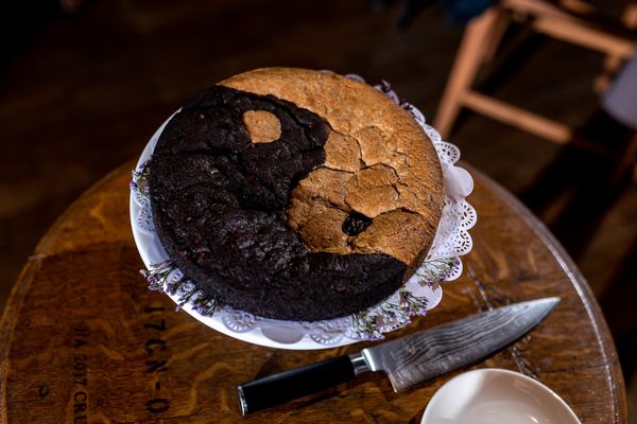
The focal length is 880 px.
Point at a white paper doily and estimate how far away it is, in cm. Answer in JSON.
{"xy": [327, 329], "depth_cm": 76.7}
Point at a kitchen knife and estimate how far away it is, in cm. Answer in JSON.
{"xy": [406, 355], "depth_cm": 80.2}
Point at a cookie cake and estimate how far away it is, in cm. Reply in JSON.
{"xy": [295, 193], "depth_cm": 79.2}
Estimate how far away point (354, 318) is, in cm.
77.3
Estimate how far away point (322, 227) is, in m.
0.77
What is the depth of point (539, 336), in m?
0.84
